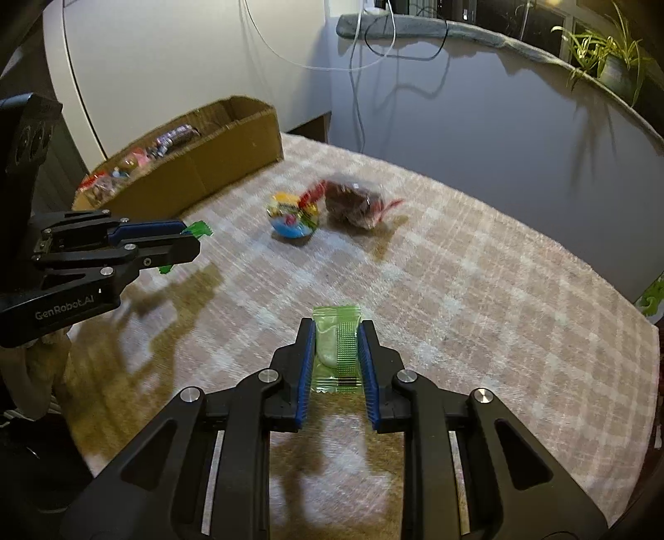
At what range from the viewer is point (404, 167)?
0.695 metres

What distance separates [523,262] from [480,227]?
5.0 centimetres

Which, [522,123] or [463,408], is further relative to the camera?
[522,123]

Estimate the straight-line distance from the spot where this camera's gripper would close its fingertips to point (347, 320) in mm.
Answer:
12

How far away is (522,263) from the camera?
0.174 m

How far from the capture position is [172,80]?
12.17 inches

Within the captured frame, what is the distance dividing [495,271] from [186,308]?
0.238 m

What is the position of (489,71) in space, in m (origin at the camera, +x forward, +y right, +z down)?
(0.356, 0.336, -0.413)

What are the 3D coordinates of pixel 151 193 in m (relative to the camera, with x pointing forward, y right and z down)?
(0.192, -0.174, -0.066)

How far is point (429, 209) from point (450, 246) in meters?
0.045

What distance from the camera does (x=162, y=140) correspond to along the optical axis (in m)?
0.234

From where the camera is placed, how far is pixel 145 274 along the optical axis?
18.5 cm

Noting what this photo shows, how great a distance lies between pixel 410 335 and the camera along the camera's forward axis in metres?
0.150

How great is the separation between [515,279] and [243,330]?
0.675 ft

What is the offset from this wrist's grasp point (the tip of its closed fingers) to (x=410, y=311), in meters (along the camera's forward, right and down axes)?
(0.030, 0.049, -0.005)

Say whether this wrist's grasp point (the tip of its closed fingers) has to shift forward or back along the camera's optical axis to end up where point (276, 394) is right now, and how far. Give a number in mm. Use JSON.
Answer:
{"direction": "back", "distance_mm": 55}

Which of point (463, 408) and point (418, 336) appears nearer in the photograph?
point (463, 408)

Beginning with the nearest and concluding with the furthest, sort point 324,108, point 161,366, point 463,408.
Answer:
point 463,408 < point 161,366 < point 324,108

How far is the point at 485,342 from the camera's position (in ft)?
0.460

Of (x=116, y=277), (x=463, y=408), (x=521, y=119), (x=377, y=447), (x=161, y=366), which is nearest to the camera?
(x=463, y=408)

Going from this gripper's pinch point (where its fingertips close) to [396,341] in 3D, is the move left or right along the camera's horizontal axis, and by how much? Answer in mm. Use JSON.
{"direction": "right", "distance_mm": 37}

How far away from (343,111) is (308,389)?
79.3 cm

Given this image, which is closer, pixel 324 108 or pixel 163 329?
pixel 163 329

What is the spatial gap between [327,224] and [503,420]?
7.26 inches

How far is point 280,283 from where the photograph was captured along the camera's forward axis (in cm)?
17.8

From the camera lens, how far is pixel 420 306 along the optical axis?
161 millimetres

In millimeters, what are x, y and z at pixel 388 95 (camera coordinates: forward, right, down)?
(566, 146, -445)
